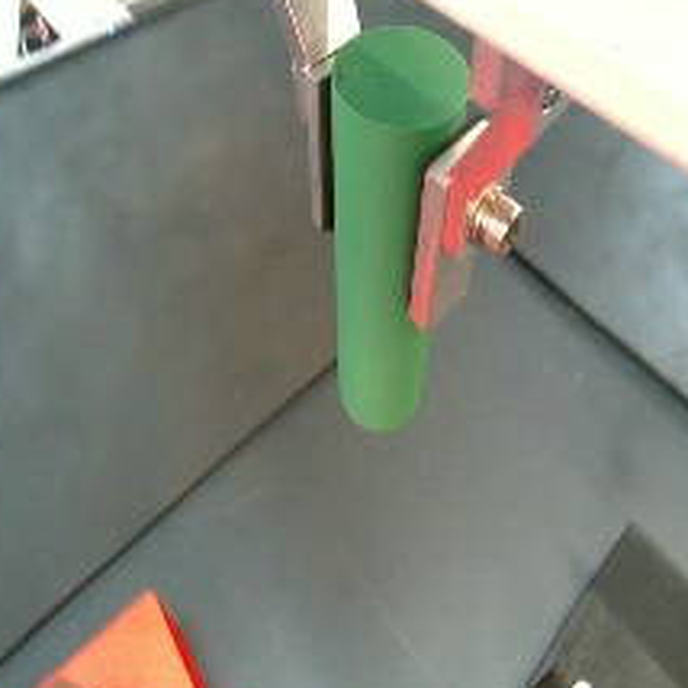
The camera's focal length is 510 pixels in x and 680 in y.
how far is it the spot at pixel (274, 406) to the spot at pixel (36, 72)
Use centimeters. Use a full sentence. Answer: A straight line from the spot at pixel (274, 406) to the spot at pixel (36, 72) would be 21.1cm long.
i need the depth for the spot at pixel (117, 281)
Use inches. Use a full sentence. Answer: Along the camera's viewing axis, the spot at pixel (117, 281) is 12.3in out.
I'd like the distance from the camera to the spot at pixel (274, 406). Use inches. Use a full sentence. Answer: Along the camera's viewing axis, the spot at pixel (274, 406) is 14.4in out.
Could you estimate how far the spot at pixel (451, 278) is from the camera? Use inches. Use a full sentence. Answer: Looking through the camera, the spot at pixel (451, 278) is about 5.3in away.
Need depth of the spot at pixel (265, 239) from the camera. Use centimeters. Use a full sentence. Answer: The spot at pixel (265, 239) appears at a camera distance of 35.8cm.
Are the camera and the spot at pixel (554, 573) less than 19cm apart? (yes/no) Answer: no
